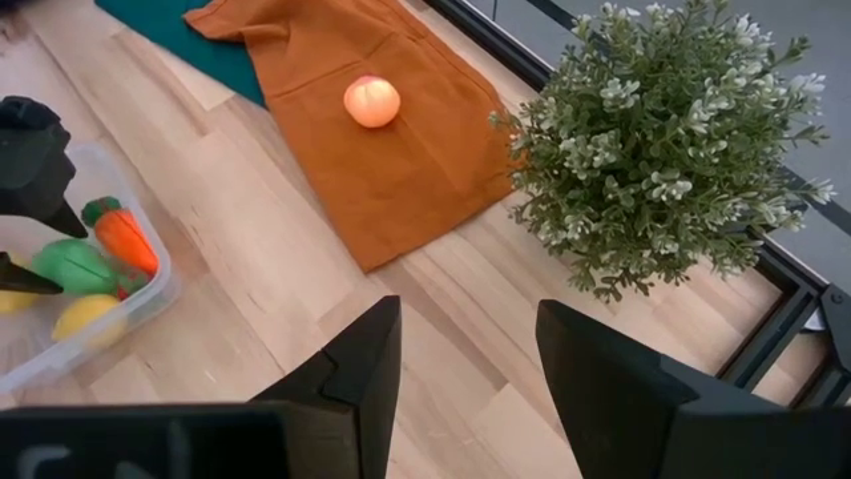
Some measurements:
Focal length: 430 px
Image-frame direction for moving the bushy potted plant into line with the gripper: left or right?
[a] right [b] left
-> b
Is the carrot right of the claw?
[a] No [b] Yes
-> a
Taking the bushy potted plant as the reference, is the carrot closer or farther from the camera's point of view?
[a] farther [b] closer
-> a
Image-space vertical direction needed to move the bushy potted plant onto the carrot: up or down?
[a] down [b] up
-> a
